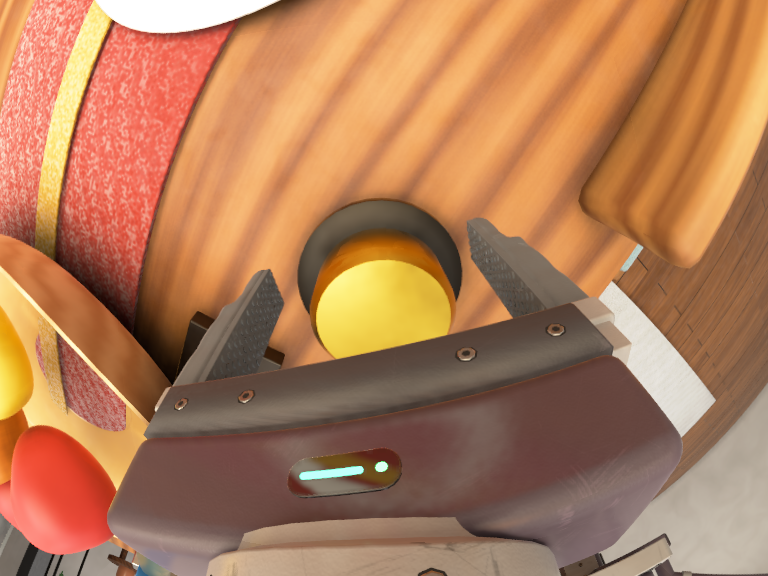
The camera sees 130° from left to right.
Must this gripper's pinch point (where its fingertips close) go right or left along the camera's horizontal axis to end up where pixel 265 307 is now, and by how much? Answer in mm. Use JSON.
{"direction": "left", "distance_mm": 52}

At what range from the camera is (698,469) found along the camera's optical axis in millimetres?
2276

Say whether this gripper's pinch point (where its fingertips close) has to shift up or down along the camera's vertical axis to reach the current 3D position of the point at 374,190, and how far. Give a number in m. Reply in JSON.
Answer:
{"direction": "up", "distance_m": 0.057}

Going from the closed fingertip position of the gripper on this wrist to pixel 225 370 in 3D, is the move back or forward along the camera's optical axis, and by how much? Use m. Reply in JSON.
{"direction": "back", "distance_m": 0.072}

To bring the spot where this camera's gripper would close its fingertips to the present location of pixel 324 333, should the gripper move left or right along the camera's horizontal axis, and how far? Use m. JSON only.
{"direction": "left", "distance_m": 0.030}

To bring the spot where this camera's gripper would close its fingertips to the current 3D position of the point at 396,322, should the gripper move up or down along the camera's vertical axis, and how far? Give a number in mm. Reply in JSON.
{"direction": "down", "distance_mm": 35}

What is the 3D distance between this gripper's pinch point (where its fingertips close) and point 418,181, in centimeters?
8.8

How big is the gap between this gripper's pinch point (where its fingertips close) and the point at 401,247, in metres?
0.024

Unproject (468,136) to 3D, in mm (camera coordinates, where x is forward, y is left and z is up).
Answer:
(223, -61, 109)

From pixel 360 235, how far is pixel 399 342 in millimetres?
74

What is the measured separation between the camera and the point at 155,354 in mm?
297

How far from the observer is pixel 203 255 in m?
0.253

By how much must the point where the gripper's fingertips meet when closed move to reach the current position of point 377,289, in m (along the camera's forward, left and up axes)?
(0.014, -0.003, -0.014)

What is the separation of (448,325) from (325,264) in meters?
0.088

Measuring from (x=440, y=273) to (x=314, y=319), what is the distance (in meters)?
0.082

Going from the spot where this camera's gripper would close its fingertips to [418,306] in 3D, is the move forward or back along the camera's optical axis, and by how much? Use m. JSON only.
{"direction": "forward", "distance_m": 0.020}

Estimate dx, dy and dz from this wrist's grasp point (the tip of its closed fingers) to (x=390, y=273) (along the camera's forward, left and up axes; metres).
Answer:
(0.009, -0.011, -0.005)

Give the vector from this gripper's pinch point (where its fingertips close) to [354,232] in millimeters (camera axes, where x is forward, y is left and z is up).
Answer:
(51, 14, 25)

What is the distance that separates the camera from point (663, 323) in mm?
1294

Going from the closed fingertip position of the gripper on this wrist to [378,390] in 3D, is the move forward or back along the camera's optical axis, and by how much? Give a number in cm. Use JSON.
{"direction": "back", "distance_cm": 12.0}
